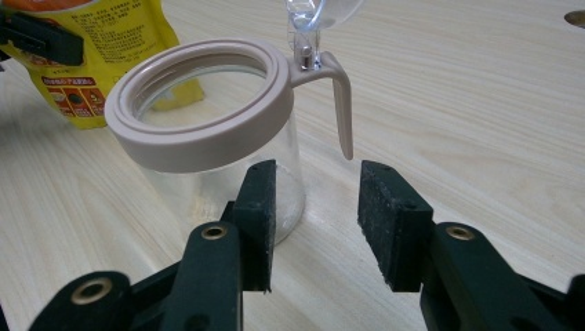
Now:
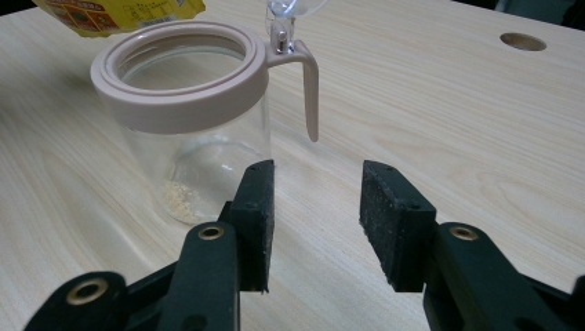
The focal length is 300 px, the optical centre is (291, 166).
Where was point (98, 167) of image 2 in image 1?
[129, 193]
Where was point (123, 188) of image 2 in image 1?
[152, 215]
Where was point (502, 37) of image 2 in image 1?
[567, 17]
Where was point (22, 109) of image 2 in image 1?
[62, 135]
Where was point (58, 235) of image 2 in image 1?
[91, 266]
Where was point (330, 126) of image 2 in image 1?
[366, 137]
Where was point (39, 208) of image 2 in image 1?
[74, 238]
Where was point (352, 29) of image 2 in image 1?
[386, 26]
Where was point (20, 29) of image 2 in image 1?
hidden
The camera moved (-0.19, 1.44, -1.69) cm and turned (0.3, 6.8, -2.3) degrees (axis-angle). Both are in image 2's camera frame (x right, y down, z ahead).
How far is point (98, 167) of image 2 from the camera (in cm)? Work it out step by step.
In image 1: (129, 193)
Lens distortion: small
Corrected for the turn = (129, 193) rotated by (-0.3, -6.8, 2.3) degrees = (78, 189)
Disparity in y = 189 - 167 = 22 px
Pixels from centre = 189 - 166 = 23 px
Depth = (focal length * move down - pixels from centre * move ahead) / disparity = (300 * 1.44 - 23 * (-1.69)) / 22 = (432 - (-38.87)) / 22 = 470.87 / 22 = 21.4 cm
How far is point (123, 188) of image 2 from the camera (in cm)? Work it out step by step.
In image 1: (152, 215)
Lens distortion: small
Corrected for the turn = (152, 215) rotated by (-0.3, -6.8, 2.3) degrees = (104, 213)
Disparity in y = 213 - 188 = 25 px
Pixels from centre = 213 - 166 = 47 px
Depth = (focal length * move down - pixels from centre * move ahead) / disparity = (300 * 1.44 - 47 * (-1.69)) / 25 = (432 - (-79.43)) / 25 = 511.43 / 25 = 20.5 cm
